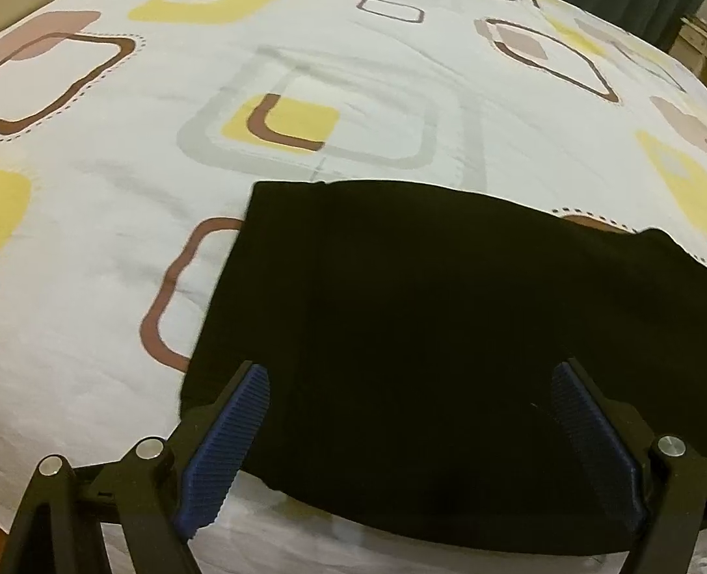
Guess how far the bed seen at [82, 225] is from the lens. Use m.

0.212

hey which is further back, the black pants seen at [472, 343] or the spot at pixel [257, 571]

black pants seen at [472, 343]

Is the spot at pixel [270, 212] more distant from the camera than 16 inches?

no

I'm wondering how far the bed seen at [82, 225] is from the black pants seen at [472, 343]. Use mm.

244

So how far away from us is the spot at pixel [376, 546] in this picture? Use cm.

14.2

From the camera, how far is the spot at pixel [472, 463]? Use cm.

15.8

